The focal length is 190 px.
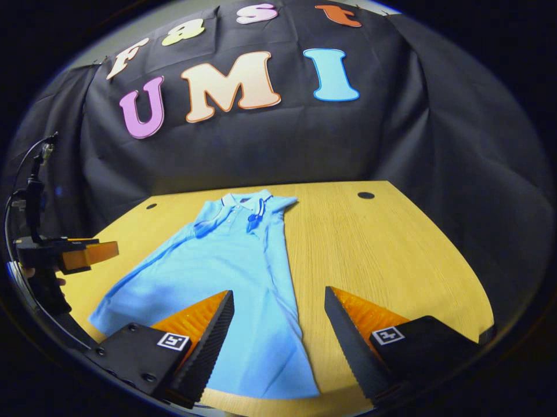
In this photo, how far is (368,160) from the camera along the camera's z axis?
0.649 meters

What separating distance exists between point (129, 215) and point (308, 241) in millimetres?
772

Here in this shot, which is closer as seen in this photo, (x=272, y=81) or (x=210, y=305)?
(x=210, y=305)

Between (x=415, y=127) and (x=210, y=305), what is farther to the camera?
(x=415, y=127)

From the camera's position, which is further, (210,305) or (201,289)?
(201,289)

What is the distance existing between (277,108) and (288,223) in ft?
1.518

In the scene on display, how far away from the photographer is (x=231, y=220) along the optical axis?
19.37 inches

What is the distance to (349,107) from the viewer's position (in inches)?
21.47

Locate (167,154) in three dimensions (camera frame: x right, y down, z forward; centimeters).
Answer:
(-46.9, -26.2, 65.5)

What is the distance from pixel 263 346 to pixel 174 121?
0.822 meters

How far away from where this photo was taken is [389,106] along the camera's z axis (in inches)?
20.98

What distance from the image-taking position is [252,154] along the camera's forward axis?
0.662 meters

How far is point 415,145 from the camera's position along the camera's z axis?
1.949 ft

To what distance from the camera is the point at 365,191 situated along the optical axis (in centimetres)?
56.7

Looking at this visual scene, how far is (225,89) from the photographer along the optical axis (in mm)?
526

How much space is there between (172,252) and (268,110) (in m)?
0.591

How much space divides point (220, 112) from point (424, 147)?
0.860 m

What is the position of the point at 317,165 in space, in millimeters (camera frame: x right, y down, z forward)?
(147, -184, 669)

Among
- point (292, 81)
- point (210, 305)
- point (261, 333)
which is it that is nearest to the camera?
point (210, 305)

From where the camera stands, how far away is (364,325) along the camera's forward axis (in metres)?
0.076

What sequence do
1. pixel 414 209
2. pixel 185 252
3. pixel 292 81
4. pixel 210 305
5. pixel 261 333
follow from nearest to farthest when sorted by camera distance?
pixel 210 305, pixel 261 333, pixel 185 252, pixel 414 209, pixel 292 81

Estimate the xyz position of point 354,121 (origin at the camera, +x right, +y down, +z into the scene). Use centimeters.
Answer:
(27.7, -36.3, 57.2)

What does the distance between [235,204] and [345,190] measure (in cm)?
36.8
